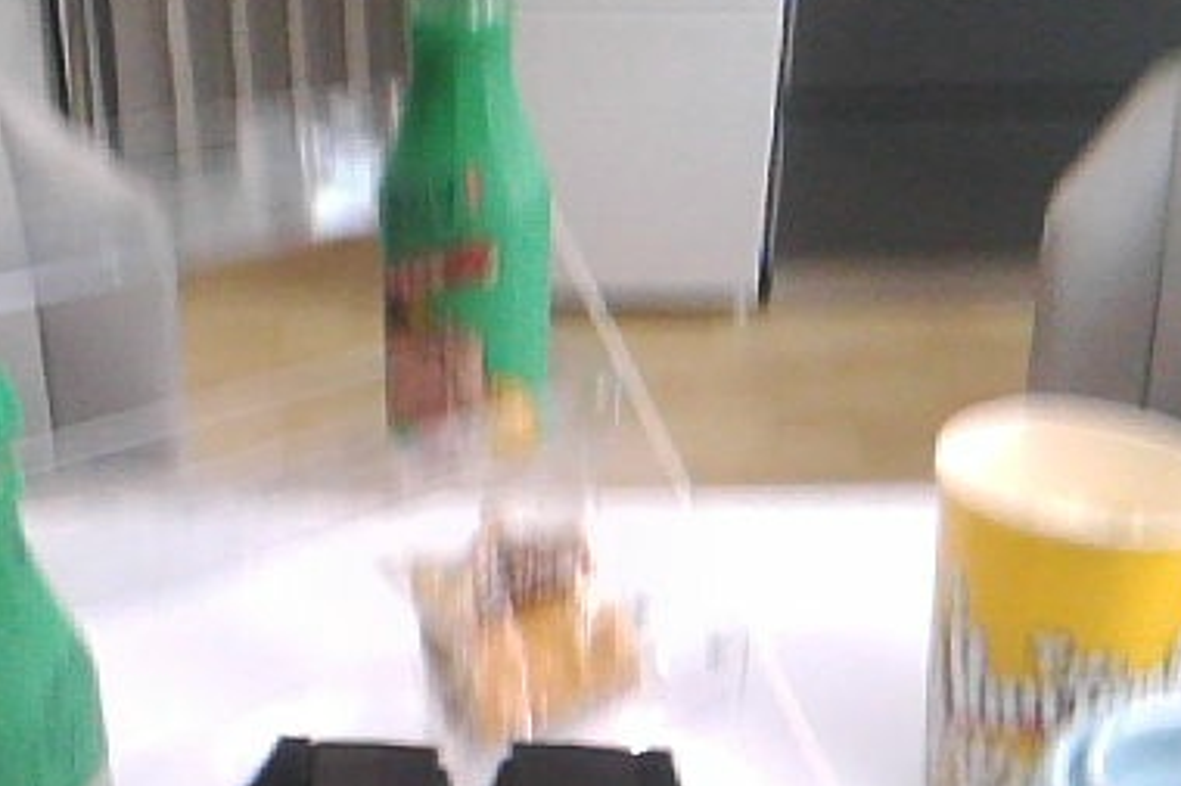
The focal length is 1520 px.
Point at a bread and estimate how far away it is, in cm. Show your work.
Pixel: (529, 632)
Edge pixels: (426, 659), (606, 589)
Size in pixels = sqrt((606 - 426)^2 + (659 - 589)^2) = 193 px
Real size ≈ 7.3 cm
Depth = focal length * real size / size in pixels = 1520 * 7.3 / 193 = 57.5 cm
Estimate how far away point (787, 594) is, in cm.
88.4
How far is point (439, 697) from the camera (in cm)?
57.3
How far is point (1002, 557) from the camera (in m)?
0.61
